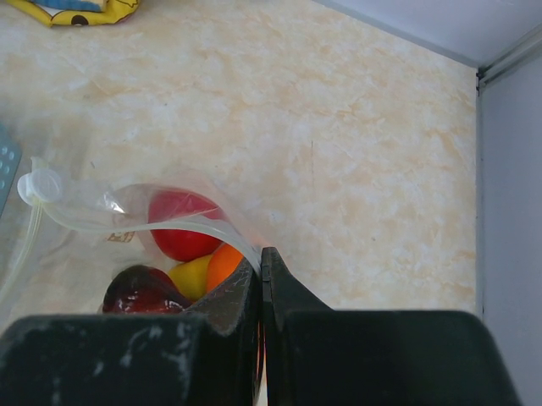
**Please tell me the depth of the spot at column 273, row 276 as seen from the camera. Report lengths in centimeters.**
It's roughly 10.3 centimeters from the lens.

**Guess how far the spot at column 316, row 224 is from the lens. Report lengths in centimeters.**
Depth: 41.9 centimeters.

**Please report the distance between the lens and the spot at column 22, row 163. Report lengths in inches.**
The spot at column 22, row 163 sits about 13.5 inches away.

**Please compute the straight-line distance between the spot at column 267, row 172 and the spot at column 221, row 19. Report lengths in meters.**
0.226 meters

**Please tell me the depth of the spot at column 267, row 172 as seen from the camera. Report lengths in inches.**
Close to 16.4 inches.

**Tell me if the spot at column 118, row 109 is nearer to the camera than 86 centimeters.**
yep

